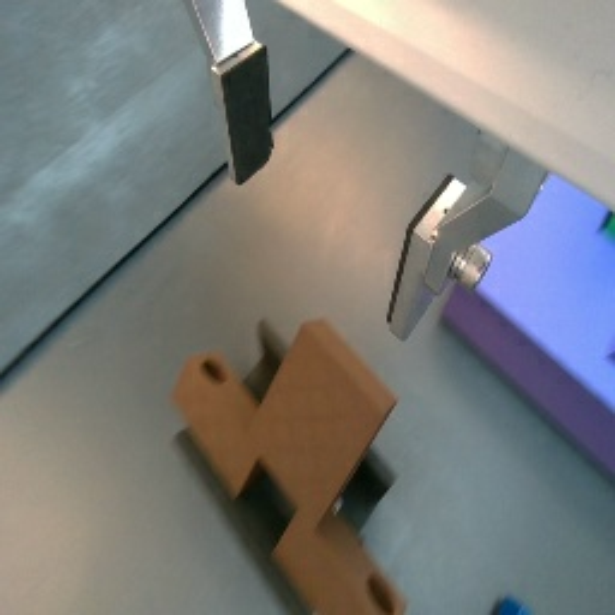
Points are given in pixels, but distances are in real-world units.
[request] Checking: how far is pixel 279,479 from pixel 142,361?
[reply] 6.0 in
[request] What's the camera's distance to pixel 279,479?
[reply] 8.9 in
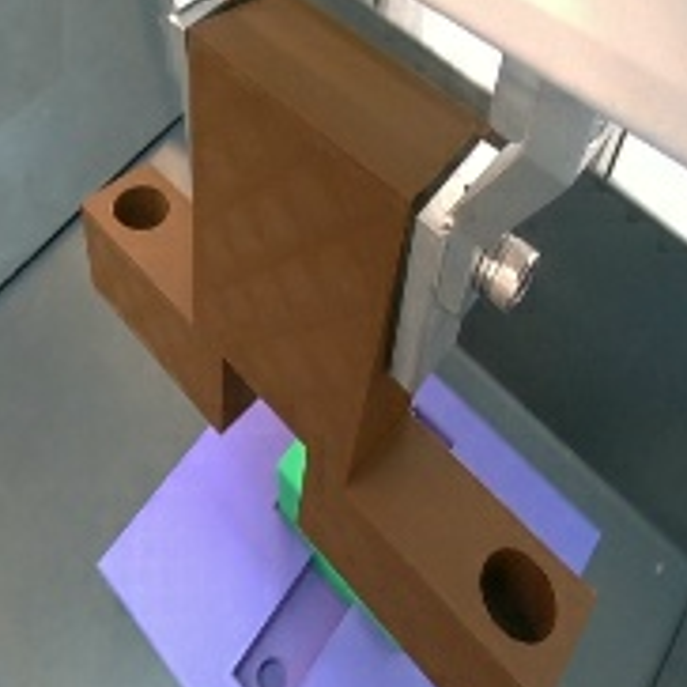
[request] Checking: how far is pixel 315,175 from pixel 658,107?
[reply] 2.5 in
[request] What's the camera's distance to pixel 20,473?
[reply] 16.9 in
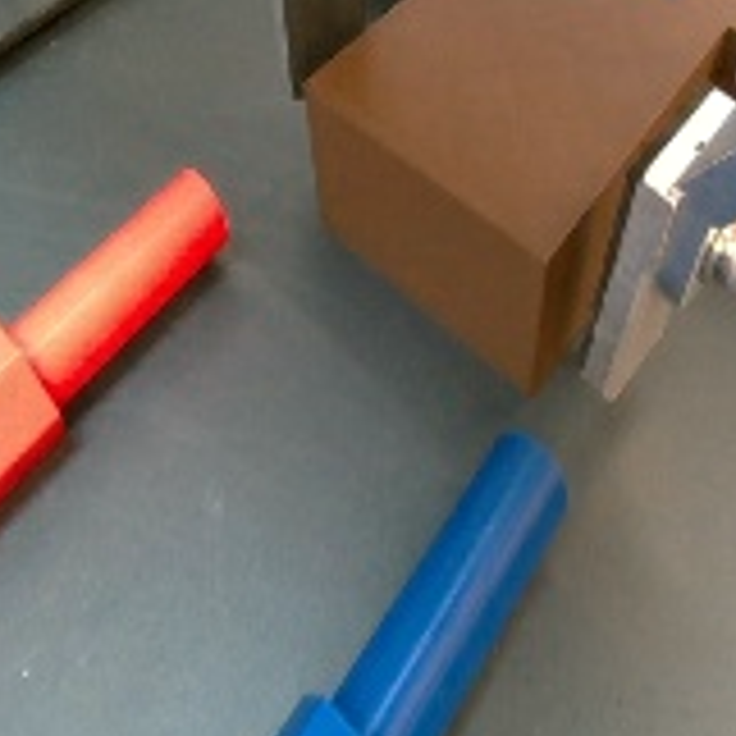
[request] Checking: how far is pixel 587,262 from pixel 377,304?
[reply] 1.8 in
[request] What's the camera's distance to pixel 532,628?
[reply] 4.7 in
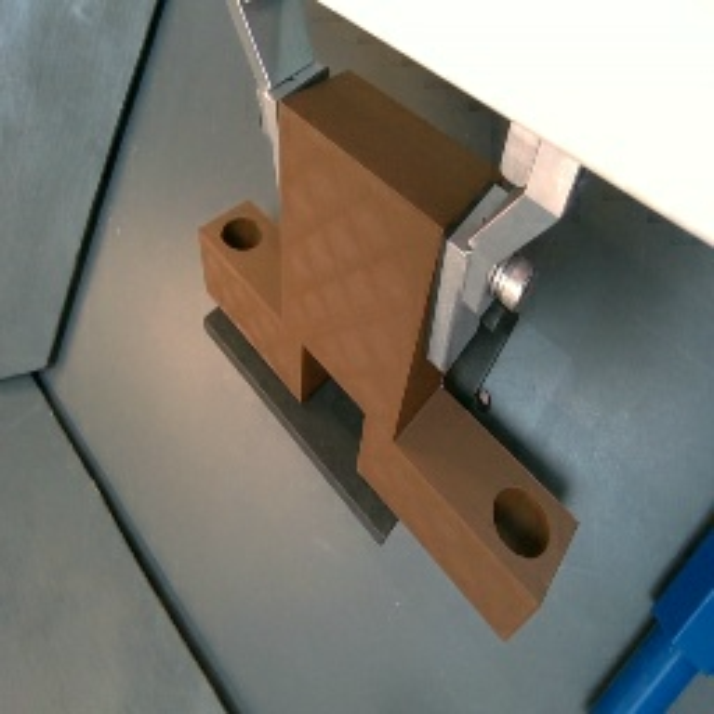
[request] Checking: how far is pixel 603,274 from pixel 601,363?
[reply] 1.0 in
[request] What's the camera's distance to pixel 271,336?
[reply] 7.4 in
